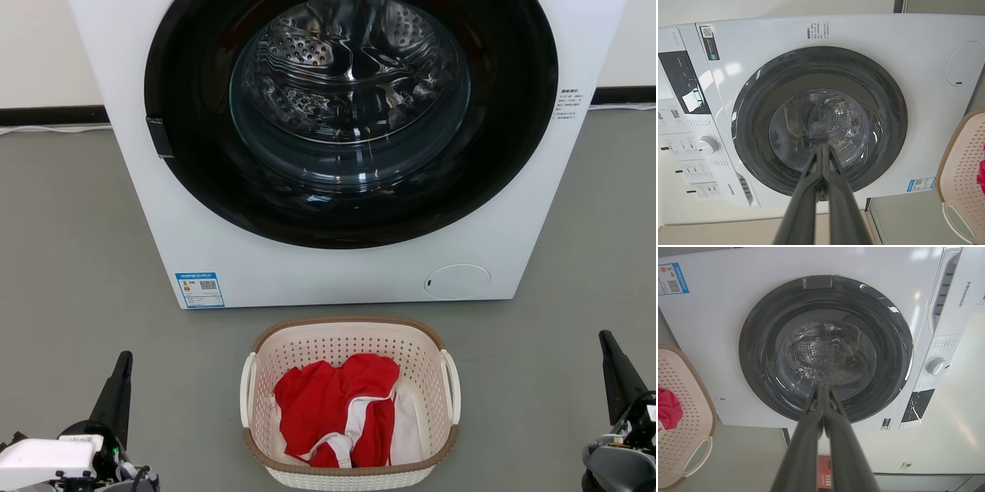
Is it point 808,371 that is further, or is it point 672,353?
point 808,371

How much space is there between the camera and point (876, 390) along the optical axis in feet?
1.77

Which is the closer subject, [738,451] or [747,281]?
[747,281]

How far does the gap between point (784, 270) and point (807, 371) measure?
0.31m

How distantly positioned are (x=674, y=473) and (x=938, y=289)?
2.549ft

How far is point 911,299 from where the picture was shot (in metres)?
0.40

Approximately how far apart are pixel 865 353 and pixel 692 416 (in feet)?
1.82

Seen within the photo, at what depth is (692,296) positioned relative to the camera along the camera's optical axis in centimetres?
42.8

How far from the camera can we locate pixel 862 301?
39.1 cm

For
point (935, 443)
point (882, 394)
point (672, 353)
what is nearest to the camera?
point (672, 353)

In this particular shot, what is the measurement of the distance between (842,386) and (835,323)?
0.22 m

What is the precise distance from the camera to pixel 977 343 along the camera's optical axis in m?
0.47

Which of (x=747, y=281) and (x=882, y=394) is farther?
(x=882, y=394)

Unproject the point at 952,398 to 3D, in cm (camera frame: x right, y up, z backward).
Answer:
(48.5, -11.0, -60.5)

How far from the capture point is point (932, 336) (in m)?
0.45

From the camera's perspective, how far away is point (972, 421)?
667mm

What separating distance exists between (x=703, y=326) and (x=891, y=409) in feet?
2.18

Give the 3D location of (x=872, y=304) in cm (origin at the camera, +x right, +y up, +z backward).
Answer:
(12.2, 15.6, -39.3)

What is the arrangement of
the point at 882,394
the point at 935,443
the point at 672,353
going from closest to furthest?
the point at 672,353, the point at 882,394, the point at 935,443

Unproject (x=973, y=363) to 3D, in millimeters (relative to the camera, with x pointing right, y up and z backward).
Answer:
(487, 20, -514)

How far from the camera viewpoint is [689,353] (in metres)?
0.53

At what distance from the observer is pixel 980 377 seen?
54.1 cm

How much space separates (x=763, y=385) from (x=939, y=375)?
567mm
